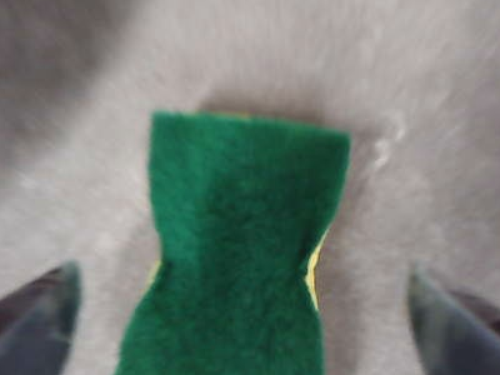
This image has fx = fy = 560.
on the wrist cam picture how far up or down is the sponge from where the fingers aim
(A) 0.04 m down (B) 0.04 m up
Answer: A
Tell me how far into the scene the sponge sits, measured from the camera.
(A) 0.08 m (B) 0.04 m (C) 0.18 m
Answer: C
